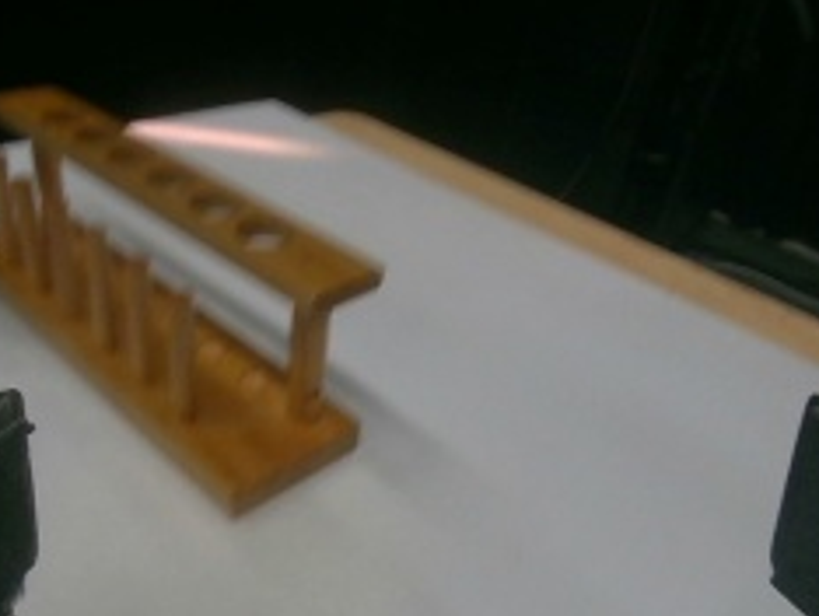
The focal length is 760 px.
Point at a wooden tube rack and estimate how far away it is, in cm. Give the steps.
Location: (229, 407)
Edges: (106, 389), (223, 182)
Apparent size = √((223 - 106)² + (389 - 182)²) = 238 px
True size ≈ 9.9 cm
Distance from the camera = focal length · true size / apparent size = 760 · 9.9 / 238 = 31.6 cm
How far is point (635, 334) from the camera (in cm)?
41.9
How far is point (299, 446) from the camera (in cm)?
29.6
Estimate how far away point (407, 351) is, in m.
0.385
